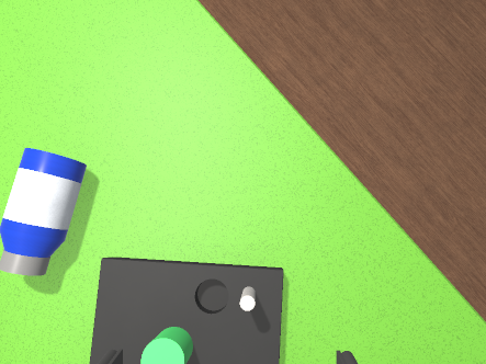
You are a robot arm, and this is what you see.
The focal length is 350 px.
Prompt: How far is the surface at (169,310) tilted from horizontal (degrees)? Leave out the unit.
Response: 0

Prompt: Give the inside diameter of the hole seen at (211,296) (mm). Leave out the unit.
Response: 24

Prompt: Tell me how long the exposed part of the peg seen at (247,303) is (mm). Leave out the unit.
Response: 41

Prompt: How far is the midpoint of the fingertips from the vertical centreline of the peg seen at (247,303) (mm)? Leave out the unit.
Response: 24

